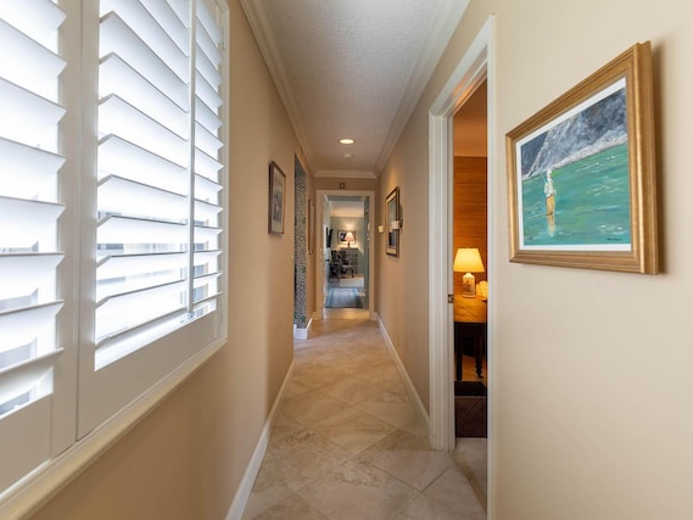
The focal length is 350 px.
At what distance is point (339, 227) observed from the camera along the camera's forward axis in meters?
15.0

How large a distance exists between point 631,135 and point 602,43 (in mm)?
285

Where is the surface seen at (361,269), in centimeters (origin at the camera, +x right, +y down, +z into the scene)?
(63, 41, 1482)

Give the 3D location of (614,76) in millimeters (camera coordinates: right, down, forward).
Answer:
(548, -375, 703)

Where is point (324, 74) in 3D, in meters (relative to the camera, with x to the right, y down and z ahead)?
(-0.15, -1.33, 2.54)

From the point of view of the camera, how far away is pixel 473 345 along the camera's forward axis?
3.69 m

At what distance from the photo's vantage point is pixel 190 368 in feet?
3.72

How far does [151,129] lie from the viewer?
898 millimetres

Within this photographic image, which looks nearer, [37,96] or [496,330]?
[37,96]

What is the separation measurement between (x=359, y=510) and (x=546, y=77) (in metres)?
1.97

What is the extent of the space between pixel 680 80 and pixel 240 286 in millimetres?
1634

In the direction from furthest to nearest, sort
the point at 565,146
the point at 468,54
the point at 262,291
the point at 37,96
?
the point at 262,291
the point at 468,54
the point at 565,146
the point at 37,96

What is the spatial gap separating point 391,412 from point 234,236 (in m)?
1.92

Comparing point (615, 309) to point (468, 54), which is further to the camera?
point (468, 54)

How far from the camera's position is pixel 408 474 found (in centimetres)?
201

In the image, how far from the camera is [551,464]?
997mm

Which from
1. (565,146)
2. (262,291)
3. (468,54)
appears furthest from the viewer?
(262,291)

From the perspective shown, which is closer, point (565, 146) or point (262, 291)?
point (565, 146)

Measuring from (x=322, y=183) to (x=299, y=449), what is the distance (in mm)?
4422

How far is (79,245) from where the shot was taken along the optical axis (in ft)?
2.18

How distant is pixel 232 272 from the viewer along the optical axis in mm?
1586

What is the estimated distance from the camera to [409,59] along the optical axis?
2.32 metres

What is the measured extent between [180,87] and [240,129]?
2.09 ft
